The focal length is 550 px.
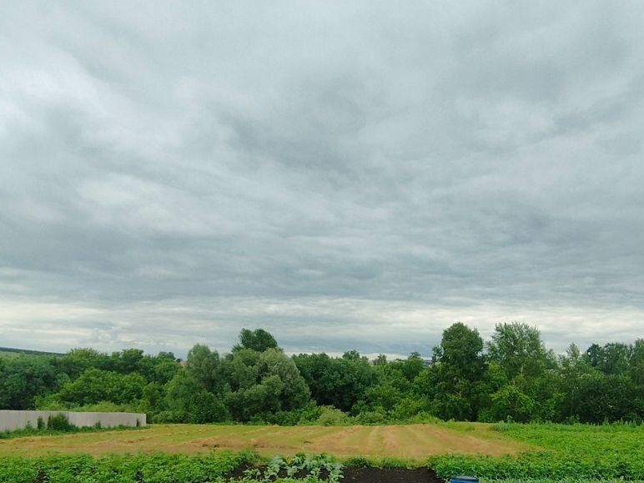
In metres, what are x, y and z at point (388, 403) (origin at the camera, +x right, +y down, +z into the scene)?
(6.98, 16.89, 56.15)

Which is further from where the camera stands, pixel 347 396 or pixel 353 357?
pixel 353 357

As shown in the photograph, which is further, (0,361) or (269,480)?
(0,361)

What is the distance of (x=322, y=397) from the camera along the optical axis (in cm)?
6010

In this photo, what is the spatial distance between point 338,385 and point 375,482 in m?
49.4

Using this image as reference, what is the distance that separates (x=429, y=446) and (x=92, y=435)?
18050mm

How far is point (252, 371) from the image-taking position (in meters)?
49.2

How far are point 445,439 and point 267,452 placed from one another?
1167cm

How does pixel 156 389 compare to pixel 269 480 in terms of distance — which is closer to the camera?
pixel 269 480

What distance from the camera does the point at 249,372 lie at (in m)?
49.0

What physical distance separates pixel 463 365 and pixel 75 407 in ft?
122

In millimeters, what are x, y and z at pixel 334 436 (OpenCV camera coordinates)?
(761, 10694, 29662)

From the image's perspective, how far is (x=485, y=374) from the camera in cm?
5091

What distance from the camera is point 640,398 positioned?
45300 millimetres

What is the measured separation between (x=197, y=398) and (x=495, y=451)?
106 feet

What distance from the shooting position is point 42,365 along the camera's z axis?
228 ft

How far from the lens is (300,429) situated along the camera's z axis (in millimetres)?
36901

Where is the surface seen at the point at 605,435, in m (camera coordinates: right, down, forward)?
(15.21, 10.42, 28.00)

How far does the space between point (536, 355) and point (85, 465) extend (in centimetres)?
5099

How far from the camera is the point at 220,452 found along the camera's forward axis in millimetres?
17171

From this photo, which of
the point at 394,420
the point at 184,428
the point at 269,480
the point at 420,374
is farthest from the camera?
the point at 420,374

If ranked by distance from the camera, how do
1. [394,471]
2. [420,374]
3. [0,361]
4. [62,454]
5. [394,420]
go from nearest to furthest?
[394,471], [62,454], [394,420], [420,374], [0,361]

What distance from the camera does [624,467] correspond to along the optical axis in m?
13.0
